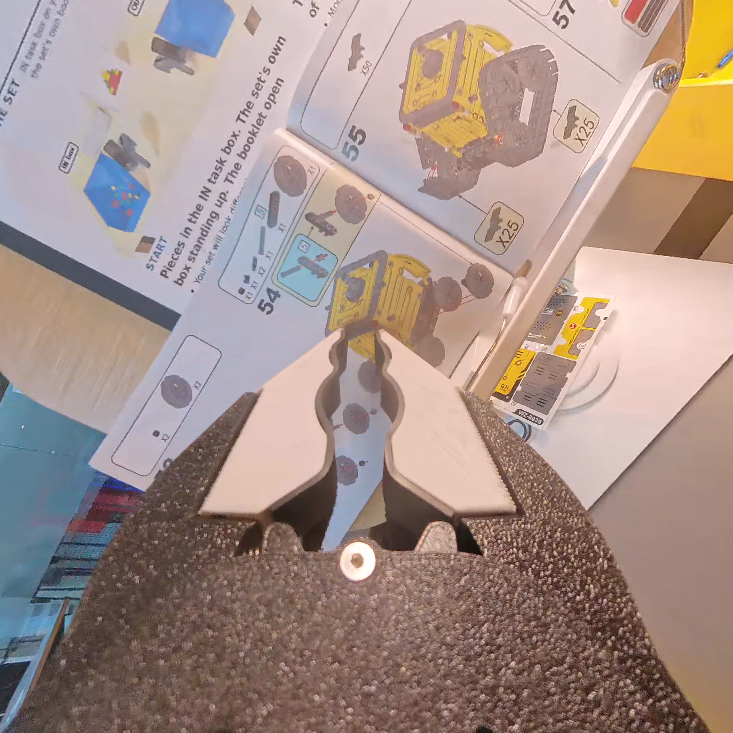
Q: Let me know whether point 137,115 is farther from the camera than 9 inches.
A: no
Q: Is the camera closer to point 651,391 than to point 19,580?
A: yes
Q: In this image, is point 428,321 over 8 inches away from the camera?
A: no
